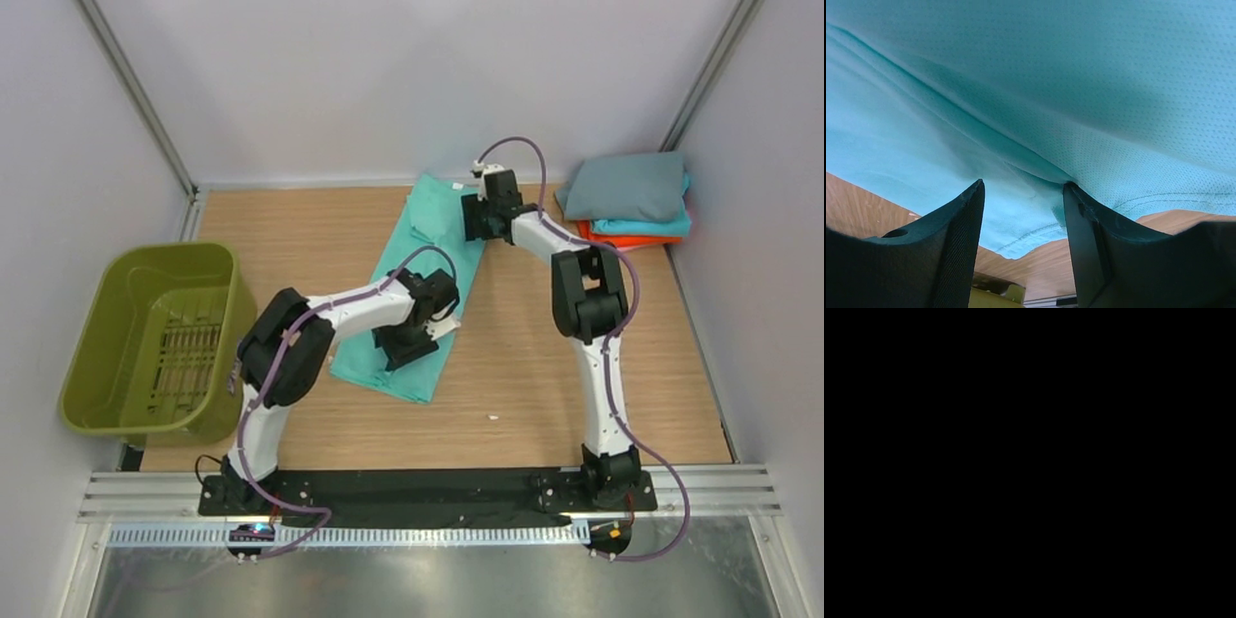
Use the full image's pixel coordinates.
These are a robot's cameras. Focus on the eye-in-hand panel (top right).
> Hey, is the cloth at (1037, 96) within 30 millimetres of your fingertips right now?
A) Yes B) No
B
